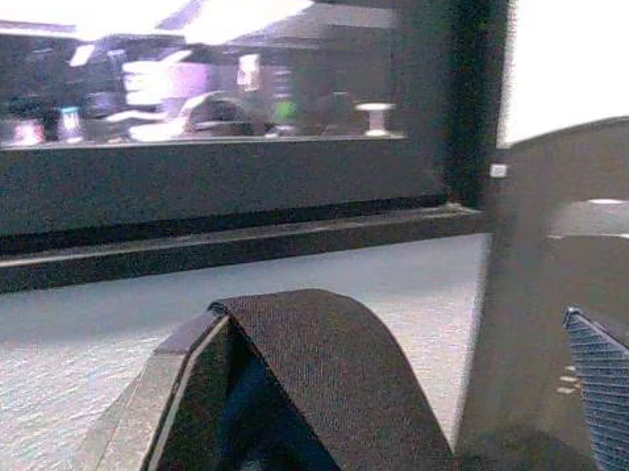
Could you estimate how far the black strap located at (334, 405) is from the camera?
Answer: I'd say 108 millimetres.
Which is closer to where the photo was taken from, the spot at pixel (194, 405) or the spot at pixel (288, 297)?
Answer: The closer one is the spot at pixel (194, 405).
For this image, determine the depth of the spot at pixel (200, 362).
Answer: It's about 87 millimetres away.
